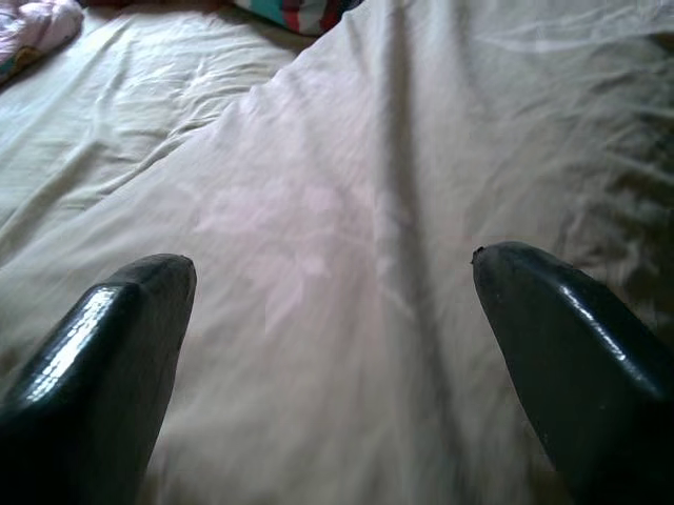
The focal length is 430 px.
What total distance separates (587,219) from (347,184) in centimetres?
11.9

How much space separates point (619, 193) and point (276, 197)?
176 millimetres

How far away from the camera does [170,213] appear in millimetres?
262

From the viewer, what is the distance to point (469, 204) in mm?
201

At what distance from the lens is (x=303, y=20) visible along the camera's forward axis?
23.95 inches

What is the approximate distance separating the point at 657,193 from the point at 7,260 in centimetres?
54.4

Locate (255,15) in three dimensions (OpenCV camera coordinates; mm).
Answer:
(-143, -414, 729)

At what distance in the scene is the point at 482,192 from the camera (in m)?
0.205

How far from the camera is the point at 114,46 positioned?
0.769 metres

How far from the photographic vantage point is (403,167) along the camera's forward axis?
0.229 meters

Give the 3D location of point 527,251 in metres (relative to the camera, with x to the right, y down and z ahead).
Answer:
(0.040, 0.000, 0.088)

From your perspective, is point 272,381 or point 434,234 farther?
point 434,234

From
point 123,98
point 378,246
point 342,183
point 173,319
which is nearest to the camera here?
point 173,319

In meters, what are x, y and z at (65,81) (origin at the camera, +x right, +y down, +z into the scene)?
(-0.461, -0.289, 0.708)

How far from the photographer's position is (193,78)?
2.098 feet

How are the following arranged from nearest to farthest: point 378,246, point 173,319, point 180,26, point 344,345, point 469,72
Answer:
point 173,319 < point 344,345 < point 378,246 < point 469,72 < point 180,26

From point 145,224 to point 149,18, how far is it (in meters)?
0.769

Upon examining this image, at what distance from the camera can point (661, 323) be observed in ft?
0.562

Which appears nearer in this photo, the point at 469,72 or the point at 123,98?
the point at 469,72

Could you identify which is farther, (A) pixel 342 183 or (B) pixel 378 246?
(A) pixel 342 183

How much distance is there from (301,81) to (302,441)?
306 mm

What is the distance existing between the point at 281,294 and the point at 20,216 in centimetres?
43.9

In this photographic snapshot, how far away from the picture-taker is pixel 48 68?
0.761 meters
